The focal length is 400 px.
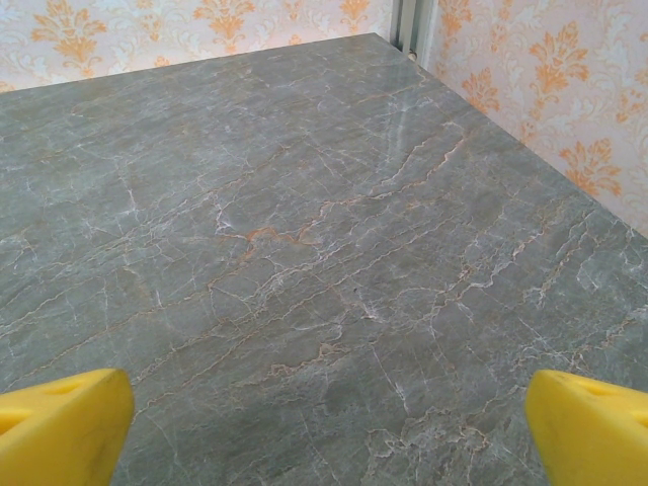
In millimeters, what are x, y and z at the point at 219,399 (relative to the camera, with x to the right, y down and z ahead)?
(-45, 66, 164)

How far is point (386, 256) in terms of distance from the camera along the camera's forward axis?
216 millimetres

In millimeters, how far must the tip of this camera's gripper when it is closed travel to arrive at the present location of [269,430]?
77

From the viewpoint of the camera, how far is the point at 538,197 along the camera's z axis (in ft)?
0.816

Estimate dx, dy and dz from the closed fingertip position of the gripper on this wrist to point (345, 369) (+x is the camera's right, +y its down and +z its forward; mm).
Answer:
(7, 21, 79)

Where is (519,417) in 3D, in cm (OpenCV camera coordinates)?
(7.7, 7.2, 15.8)

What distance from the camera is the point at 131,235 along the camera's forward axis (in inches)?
8.99

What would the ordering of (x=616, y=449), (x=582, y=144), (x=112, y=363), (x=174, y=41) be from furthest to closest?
(x=174, y=41), (x=582, y=144), (x=112, y=363), (x=616, y=449)

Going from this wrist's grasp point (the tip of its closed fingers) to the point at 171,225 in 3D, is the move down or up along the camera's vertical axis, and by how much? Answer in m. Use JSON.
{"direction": "up", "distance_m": 0.044}

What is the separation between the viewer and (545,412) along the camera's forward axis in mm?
86

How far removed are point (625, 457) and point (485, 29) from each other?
0.403m

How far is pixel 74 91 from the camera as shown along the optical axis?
0.352 metres

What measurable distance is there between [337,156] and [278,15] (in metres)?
0.230

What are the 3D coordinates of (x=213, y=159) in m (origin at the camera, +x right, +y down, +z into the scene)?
(-0.081, -0.057, 0.280)

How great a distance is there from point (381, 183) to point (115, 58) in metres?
0.304

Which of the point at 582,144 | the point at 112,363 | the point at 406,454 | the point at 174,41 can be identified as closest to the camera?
the point at 406,454

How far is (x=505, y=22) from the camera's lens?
35.1cm

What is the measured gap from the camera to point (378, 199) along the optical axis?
9.78 inches

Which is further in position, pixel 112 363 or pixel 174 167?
pixel 174 167

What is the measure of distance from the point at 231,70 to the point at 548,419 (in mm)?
385

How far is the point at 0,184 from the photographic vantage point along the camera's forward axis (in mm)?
261

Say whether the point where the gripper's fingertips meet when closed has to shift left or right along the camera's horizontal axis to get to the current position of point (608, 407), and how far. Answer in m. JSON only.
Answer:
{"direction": "right", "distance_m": 0.050}

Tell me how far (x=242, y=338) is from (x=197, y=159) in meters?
0.151

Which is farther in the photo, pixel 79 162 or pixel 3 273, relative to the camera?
pixel 79 162

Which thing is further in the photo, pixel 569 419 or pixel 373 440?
pixel 373 440

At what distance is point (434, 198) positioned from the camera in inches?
9.79

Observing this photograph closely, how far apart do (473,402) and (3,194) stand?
0.990ft
